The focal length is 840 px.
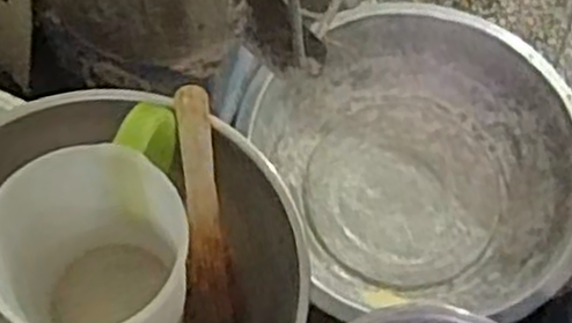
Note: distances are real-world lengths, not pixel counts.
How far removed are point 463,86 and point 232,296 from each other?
84.7cm

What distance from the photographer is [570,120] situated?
4.115 feet

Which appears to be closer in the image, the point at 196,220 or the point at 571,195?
the point at 196,220

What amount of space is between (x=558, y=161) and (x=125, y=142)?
2.743ft

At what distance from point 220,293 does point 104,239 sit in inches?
4.11

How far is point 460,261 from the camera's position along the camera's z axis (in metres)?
1.28

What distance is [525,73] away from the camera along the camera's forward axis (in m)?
1.28

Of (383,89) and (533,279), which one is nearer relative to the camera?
(533,279)

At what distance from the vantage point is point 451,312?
0.89 metres

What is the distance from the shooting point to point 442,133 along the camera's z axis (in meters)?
1.37

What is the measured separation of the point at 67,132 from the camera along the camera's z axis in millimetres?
652

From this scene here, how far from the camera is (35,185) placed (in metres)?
0.55

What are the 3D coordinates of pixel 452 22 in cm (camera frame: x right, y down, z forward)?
(25.9, -21.7, 131.0)

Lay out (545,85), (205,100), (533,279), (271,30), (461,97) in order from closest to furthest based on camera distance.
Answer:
1. (205,100)
2. (271,30)
3. (533,279)
4. (545,85)
5. (461,97)

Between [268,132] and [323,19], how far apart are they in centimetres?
27.5

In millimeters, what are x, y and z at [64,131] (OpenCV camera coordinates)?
(-169, -23, 651)

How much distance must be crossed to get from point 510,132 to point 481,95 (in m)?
0.08

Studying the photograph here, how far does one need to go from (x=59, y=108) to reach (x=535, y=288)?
0.72 m

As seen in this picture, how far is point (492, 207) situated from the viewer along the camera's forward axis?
1322 mm

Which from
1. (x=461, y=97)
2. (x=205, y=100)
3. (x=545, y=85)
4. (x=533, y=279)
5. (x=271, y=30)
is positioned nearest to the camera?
(x=205, y=100)

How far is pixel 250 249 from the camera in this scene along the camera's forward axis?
0.65 meters

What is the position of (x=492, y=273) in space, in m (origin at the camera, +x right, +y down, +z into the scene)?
(0.312, 0.170, 1.255)

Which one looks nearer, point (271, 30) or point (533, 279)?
point (271, 30)
